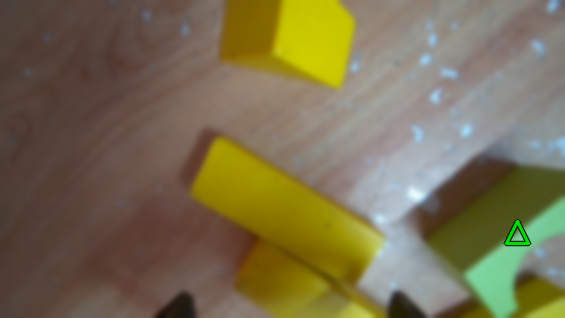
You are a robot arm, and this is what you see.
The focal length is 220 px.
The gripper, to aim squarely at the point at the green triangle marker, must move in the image up.
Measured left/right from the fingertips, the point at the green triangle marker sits 3.6 in to the right.
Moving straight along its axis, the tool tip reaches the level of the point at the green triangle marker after 0.3 in.
